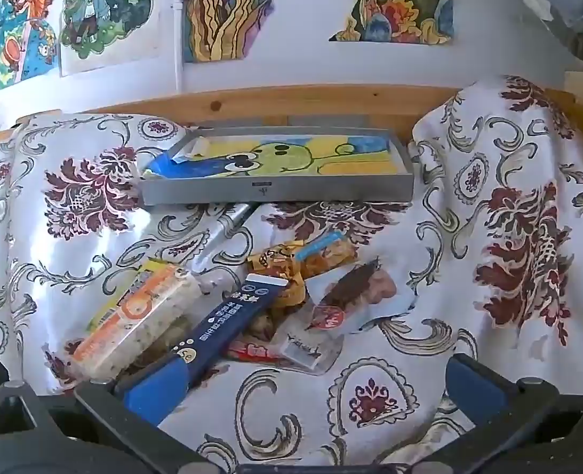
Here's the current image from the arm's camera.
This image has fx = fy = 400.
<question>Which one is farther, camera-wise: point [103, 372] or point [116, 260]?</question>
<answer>point [116, 260]</answer>
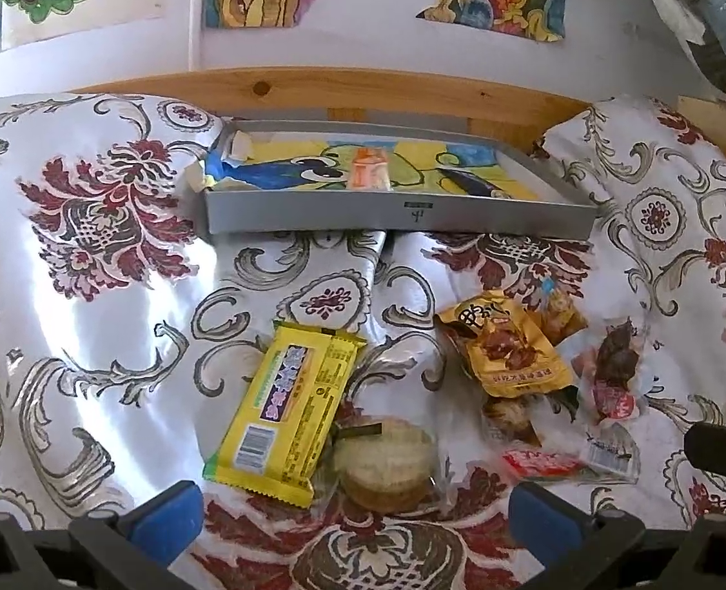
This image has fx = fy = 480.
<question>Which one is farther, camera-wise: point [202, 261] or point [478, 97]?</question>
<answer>point [478, 97]</answer>
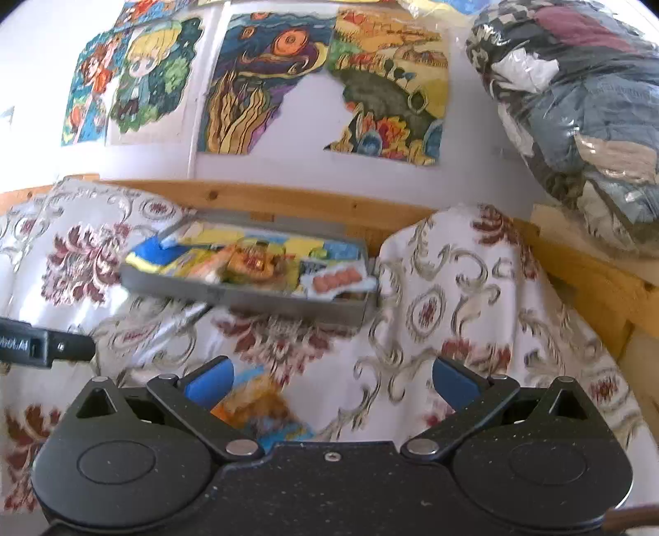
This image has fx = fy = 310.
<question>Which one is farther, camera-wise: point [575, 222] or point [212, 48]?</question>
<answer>point [212, 48]</answer>
